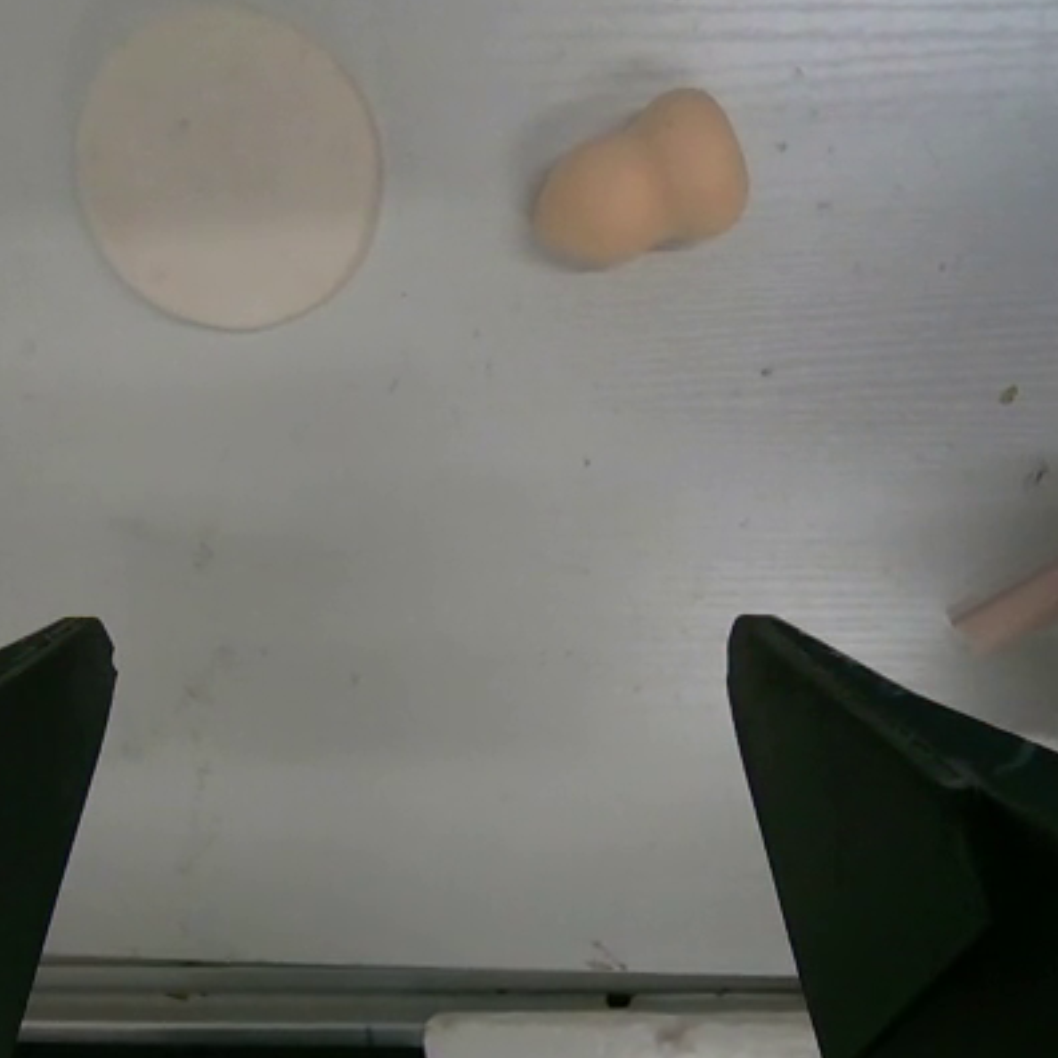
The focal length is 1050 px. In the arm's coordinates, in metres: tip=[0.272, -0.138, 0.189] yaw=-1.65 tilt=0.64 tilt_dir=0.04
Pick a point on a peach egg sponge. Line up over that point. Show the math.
Peach egg sponge: pixel (637, 183)
Spot straight below the gripper: (484, 430)
Gap right in the image ≈ 0.042 m
Gap up in the image ≈ 0.070 m
Image right, in the arm's axes = (cos(yaw), sin(yaw)) = (cos(-1.65), sin(-1.65)) = (-0.079, -0.997)
Image up, in the arm's axes = (-sin(yaw), cos(yaw)) = (0.997, -0.079)
Move = gap right * image right + gap up * image up = 0.042 * (-0.079, -0.997) + 0.070 * (0.997, -0.079) = (0.066, -0.047) m
New position = tip + move = (0.272, -0.138) + (0.066, -0.047) = (0.338, -0.185) m
Length of the move = sqrt(0.066^2 + (-0.047)^2) = 0.081 m
Lined up before the move (within 0.02 m)? 0.081 >= 0.02, so no
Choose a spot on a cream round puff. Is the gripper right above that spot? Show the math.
Cream round puff: pixel (231, 166)
Spot straight below the gripper: (484, 430)
Gap right in the image ≈ -0.070 m
Gap up in the image ≈ 0.078 m
Image right, in the arm's axes = (cos(yaw), sin(yaw)) = (cos(-1.65), sin(-1.65)) = (-0.079, -0.997)
Image up, in the arm's axes = (-sin(yaw), cos(yaw)) = (0.997, -0.079)
Move = gap right * image right + gap up * image up = -0.070 * (-0.079, -0.997) + 0.078 * (0.997, -0.079) = (0.083, 0.064) m
New position = tip + move = (0.272, -0.138) + (0.083, 0.064) = (0.355, -0.074) m
Length of the move = sqrt(0.083^2 + 0.064^2) = 0.105 m
Lined up (within 0.02 m)? 0.105 >= 0.02, so no
